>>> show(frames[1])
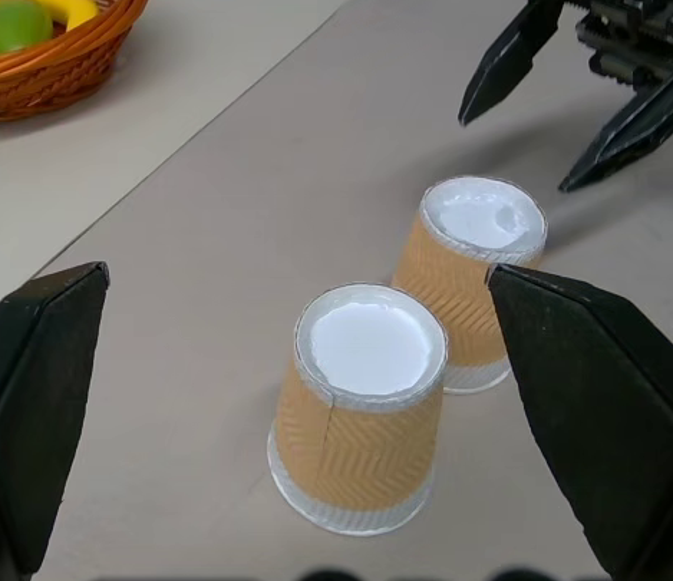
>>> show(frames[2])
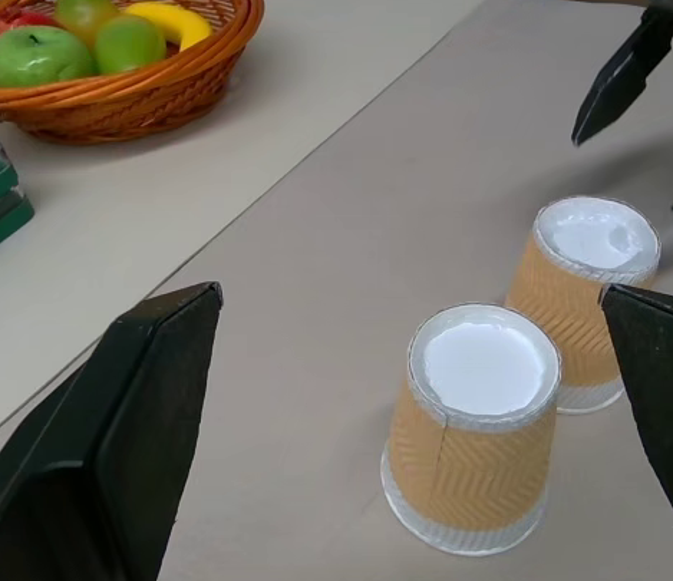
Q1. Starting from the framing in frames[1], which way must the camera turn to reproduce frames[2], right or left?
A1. left

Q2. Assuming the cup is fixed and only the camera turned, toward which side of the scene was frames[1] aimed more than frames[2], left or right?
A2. right

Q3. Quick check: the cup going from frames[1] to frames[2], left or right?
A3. right

